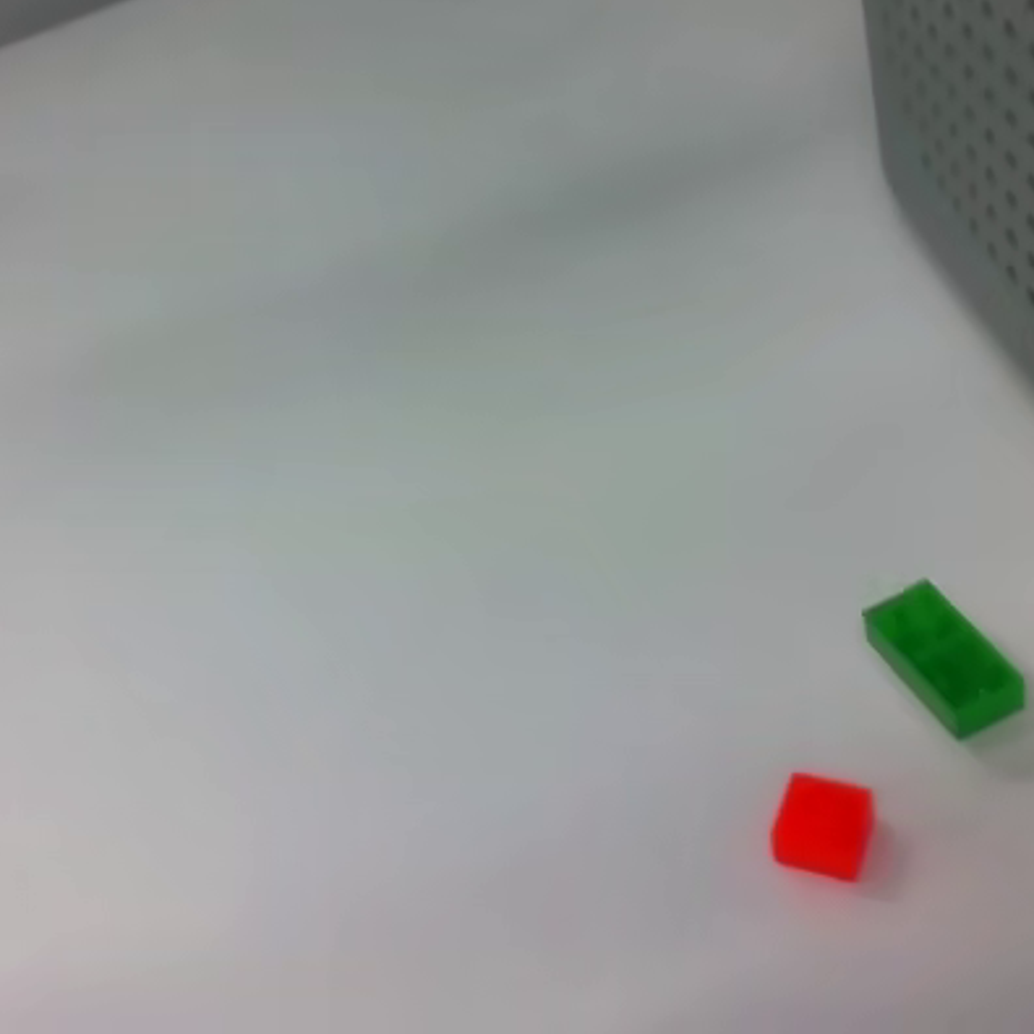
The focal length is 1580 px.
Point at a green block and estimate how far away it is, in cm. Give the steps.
Location: (967, 682)
Endpoints: (886, 602), (1002, 719)
Size in pixels = sqrt((1002 - 886)^2 + (719 - 602)^2) = 165 px
True size ≈ 3.2 cm
Depth = focal length * true size / size in pixels = 1580 * 3.2 / 165 = 30.6 cm
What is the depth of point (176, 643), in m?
0.394
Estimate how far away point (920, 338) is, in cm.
39.8
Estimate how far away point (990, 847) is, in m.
0.296
